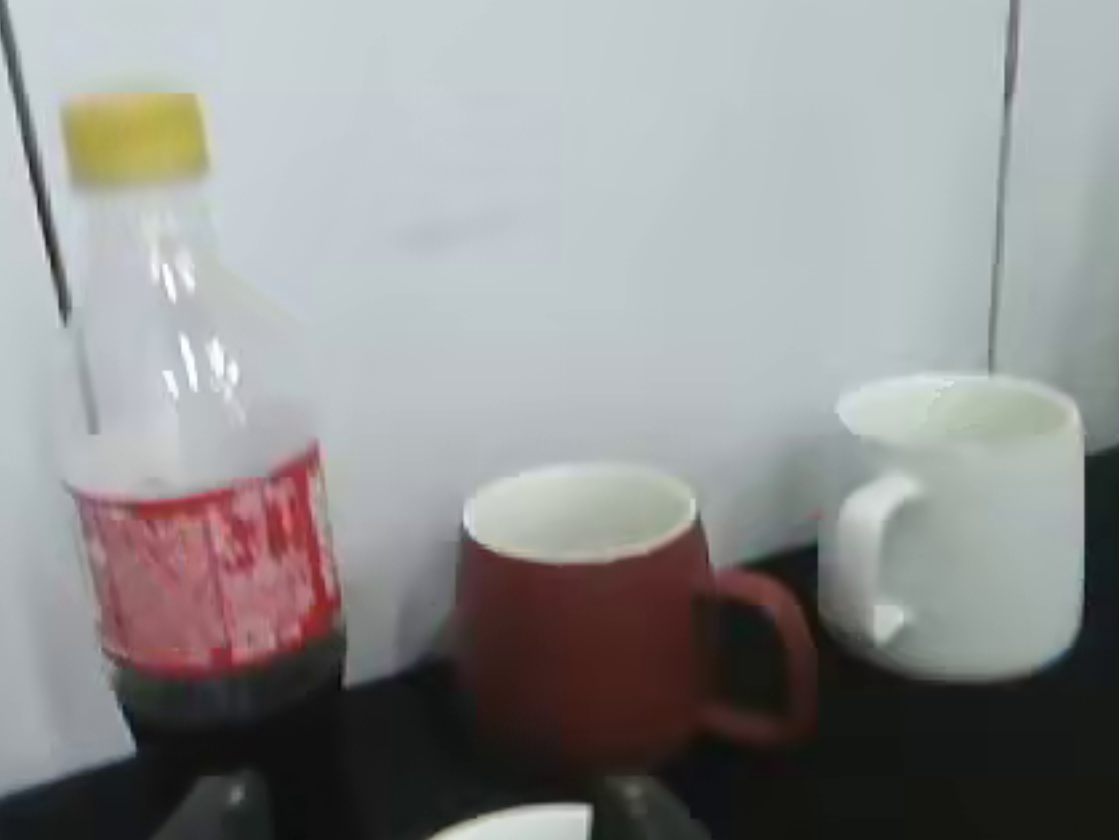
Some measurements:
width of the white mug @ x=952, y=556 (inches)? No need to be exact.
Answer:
4
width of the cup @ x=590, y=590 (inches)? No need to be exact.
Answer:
4
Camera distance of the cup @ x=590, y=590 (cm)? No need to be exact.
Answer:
39
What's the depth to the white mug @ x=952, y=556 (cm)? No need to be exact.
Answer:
44
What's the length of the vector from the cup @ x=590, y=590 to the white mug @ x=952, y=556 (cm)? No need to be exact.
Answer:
14
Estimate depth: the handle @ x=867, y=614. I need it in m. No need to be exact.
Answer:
0.44
